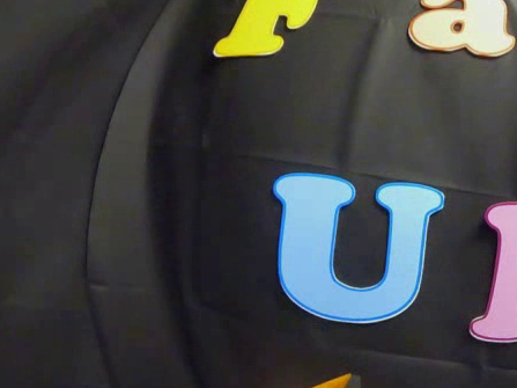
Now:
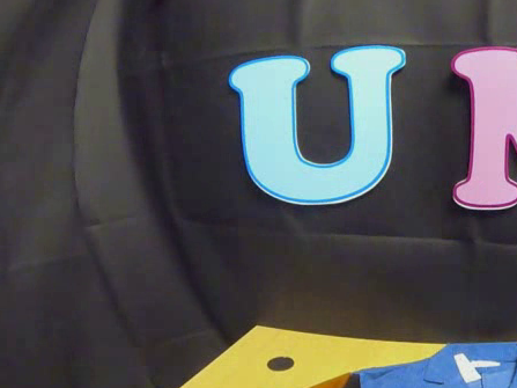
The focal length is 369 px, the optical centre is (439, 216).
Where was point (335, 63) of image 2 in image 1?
[380, 195]
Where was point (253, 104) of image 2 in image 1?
[295, 218]
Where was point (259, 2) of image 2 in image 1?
[313, 109]
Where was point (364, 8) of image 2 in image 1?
[413, 140]
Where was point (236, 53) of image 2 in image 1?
[284, 160]
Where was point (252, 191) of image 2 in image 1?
[280, 298]
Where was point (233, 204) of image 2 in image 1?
[251, 299]
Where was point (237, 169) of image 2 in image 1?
[268, 276]
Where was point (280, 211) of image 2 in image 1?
[304, 320]
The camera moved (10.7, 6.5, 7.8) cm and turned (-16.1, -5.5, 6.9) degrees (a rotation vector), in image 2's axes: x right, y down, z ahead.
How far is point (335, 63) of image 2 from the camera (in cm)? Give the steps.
Match in image 1: (380, 195)
Lens distortion: too large to triangulate
Depth by eye ~ 52.0 cm
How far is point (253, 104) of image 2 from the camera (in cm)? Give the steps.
Match in image 1: (295, 218)
Lens distortion: too large to triangulate
Depth by eye ~ 54.5 cm
